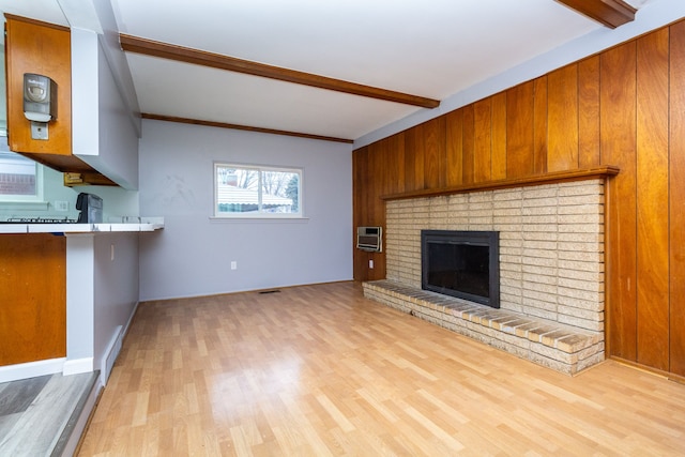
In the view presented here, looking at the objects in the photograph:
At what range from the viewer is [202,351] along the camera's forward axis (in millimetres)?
2615

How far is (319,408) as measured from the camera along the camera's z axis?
1.80 metres

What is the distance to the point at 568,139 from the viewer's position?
2.64 metres

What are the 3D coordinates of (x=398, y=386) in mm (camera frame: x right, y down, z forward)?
(348, 982, 2027)

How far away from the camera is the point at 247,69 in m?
2.95

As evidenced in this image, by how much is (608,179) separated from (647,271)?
0.68 meters

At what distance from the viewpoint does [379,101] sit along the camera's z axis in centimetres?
391

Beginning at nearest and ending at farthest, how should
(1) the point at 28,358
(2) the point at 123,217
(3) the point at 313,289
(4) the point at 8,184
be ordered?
(1) the point at 28,358
(4) the point at 8,184
(2) the point at 123,217
(3) the point at 313,289

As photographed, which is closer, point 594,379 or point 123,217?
point 594,379

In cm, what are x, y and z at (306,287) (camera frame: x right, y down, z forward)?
(-56, 93, 514)

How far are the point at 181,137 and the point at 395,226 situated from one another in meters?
3.17

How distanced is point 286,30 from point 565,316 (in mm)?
3063

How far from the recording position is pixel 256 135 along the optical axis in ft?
16.1

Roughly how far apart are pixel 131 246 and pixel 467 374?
352 centimetres

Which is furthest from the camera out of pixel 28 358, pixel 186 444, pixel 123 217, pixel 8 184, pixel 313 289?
pixel 313 289

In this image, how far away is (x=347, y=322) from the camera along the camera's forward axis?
3.34 meters

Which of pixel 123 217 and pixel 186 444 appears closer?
pixel 186 444

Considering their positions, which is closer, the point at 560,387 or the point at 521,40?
the point at 560,387

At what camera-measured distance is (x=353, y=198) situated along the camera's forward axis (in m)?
5.74

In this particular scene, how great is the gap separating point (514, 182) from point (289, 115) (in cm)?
285

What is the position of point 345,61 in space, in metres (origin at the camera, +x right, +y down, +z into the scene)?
(0.02, -1.49, 2.93)

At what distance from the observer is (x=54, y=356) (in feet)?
6.10

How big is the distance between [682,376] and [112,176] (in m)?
4.35
